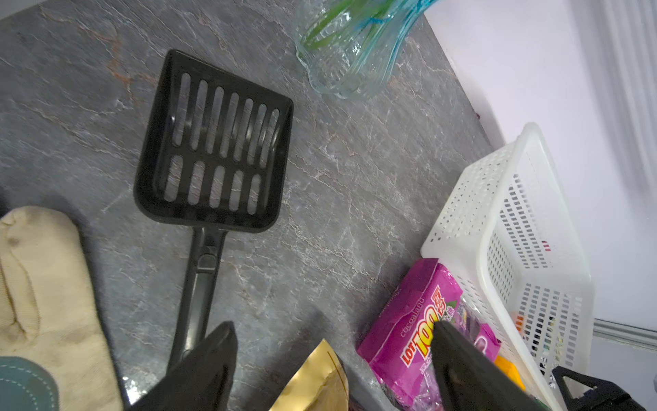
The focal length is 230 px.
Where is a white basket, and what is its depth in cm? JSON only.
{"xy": [503, 238], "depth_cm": 48.0}
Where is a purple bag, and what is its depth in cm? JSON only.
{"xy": [395, 346], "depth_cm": 23.1}
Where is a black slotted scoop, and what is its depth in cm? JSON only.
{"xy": [210, 169], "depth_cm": 19.7}
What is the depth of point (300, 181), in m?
0.245
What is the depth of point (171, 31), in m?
0.194
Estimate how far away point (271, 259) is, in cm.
22.3
